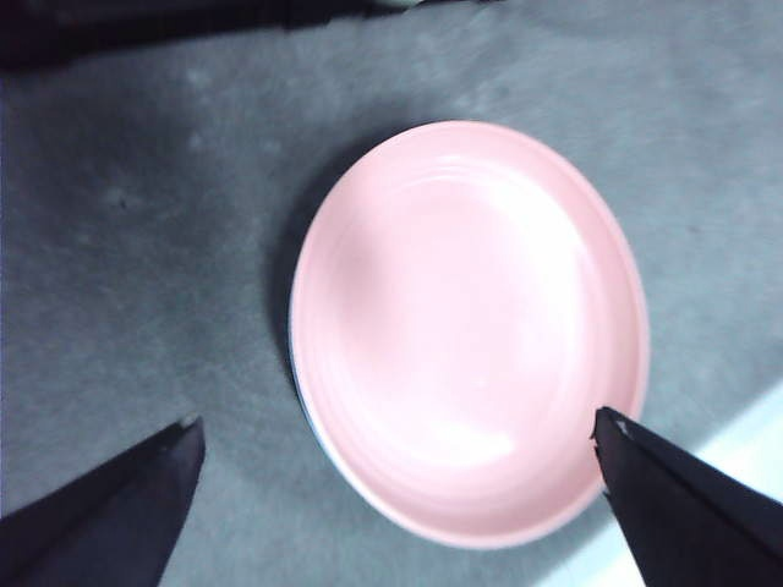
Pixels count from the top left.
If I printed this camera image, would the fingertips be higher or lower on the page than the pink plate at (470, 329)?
In the camera image, the fingertips appear lower than the pink plate at (470, 329).
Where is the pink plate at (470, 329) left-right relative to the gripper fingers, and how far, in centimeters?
Should be 3.5 centimeters right.
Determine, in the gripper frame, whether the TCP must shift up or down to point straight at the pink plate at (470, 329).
You'd move down.
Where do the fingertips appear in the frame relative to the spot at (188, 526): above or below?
The fingertips appear above the spot at (188, 526) in the frame.
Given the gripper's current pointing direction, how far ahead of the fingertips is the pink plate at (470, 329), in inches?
6.3 inches in the pointing direction.
